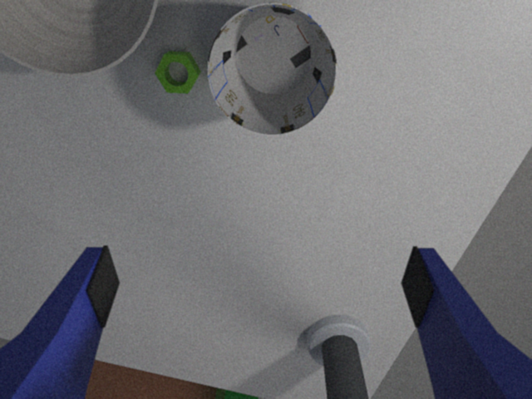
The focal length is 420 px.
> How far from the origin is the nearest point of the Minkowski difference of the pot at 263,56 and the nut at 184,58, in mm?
32 millimetres
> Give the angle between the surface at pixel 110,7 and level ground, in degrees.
13 deg
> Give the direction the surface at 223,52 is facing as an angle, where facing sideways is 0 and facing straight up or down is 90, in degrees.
11 deg
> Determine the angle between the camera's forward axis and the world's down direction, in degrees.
28 deg
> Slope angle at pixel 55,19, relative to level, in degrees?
37 deg
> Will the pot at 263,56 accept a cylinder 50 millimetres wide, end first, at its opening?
yes
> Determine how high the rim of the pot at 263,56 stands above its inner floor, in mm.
90 millimetres
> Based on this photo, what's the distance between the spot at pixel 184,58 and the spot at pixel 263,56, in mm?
81 millimetres
